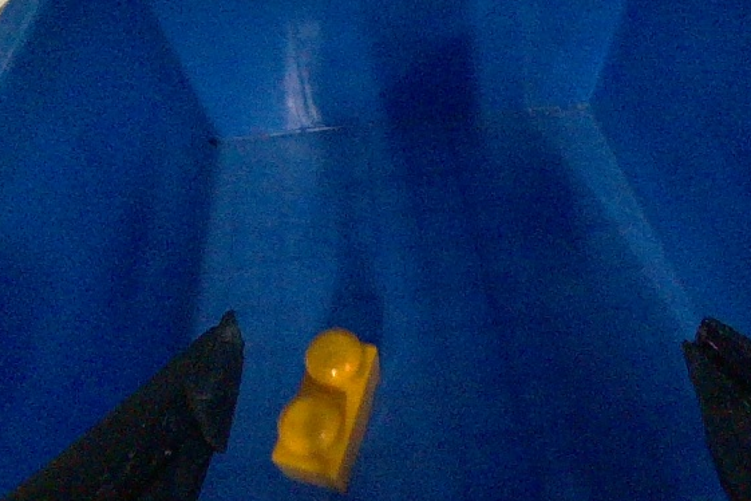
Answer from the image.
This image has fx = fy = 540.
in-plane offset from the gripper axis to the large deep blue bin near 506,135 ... 6.5 cm to the right, 8.5 cm down.
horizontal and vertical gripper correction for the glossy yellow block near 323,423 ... 4.8 cm to the left, 12.5 cm down.
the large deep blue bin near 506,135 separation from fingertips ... 34.4 cm.
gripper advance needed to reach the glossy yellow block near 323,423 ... 8.6 cm.
